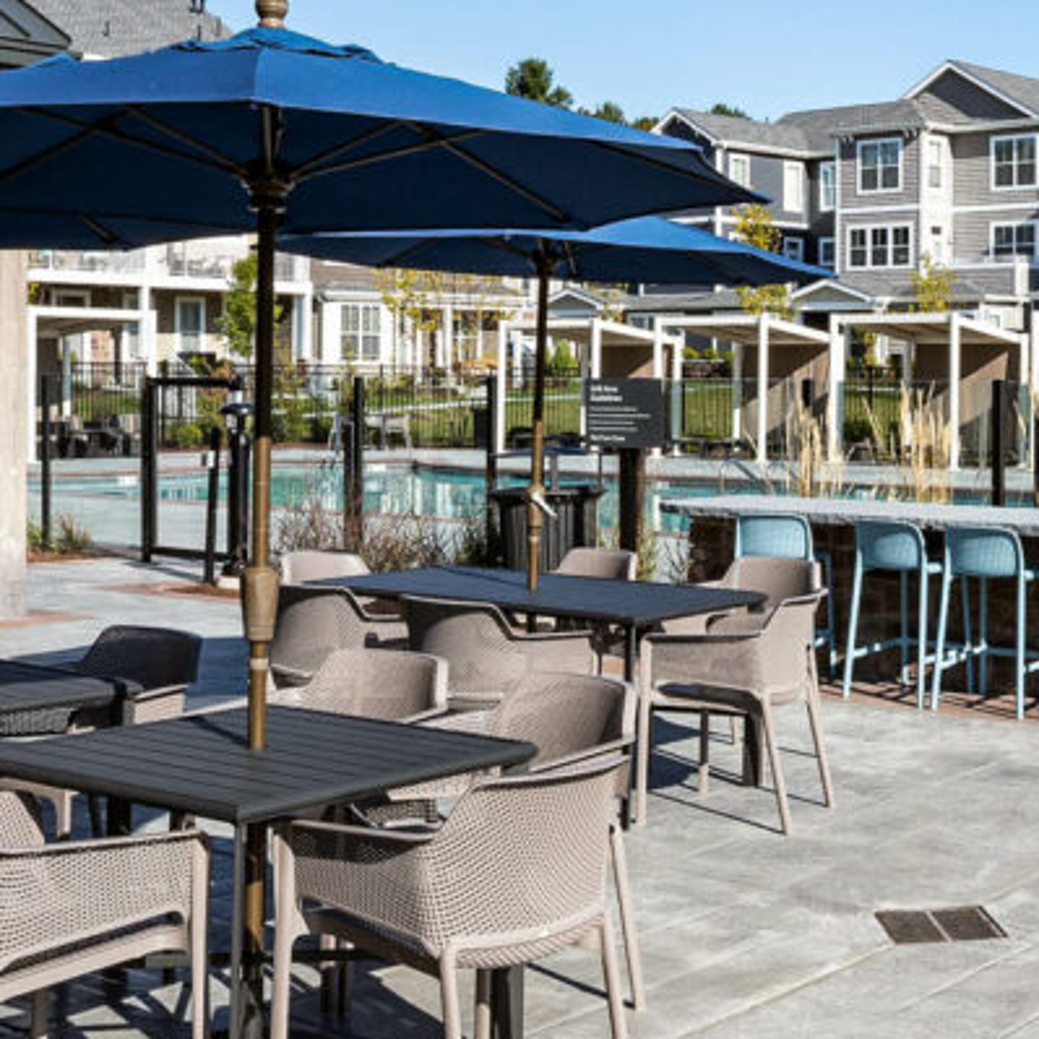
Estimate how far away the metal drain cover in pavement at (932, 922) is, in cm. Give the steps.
Endpoints: (880, 928), (999, 923)
True size ≈ 33.6 cm
Size in the image = √((999 − 880)² + (928 − 923)²) = 119 px
Focal length ≈ 1870 px
Depth = focal length × true size ÷ size in the image = 1870 × 33.6 ÷ 119 = 528.0 cm
